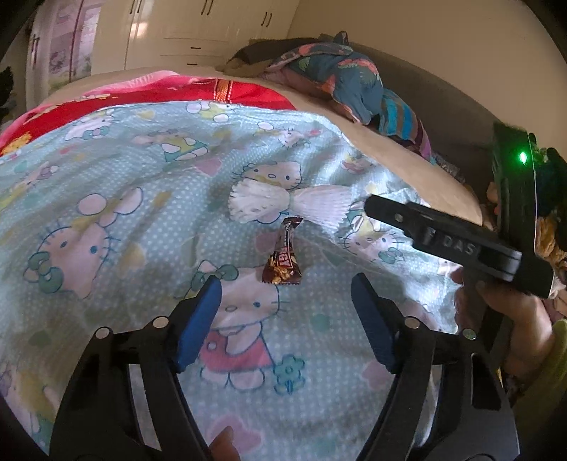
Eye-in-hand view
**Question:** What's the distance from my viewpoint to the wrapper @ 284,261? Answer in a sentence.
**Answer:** Along the camera's viewing axis, the wrapper @ 284,261 is 18.6 cm out.

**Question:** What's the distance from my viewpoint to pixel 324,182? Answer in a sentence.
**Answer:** Along the camera's viewing axis, pixel 324,182 is 31.1 cm out.

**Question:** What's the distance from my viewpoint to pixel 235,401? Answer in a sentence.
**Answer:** Along the camera's viewing axis, pixel 235,401 is 9.7 cm out.

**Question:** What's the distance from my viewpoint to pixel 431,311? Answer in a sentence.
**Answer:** Along the camera's viewing axis, pixel 431,311 is 20.5 cm out.

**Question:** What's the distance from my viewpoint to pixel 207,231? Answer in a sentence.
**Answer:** Along the camera's viewing axis, pixel 207,231 is 19.2 cm out.

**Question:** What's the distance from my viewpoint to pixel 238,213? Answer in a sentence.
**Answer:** Along the camera's viewing axis, pixel 238,213 is 19.8 cm out.

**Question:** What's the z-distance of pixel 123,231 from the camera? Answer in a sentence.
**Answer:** The range from the camera to pixel 123,231 is 14.1 cm.

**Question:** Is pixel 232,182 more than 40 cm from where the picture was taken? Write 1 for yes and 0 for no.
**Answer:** 0

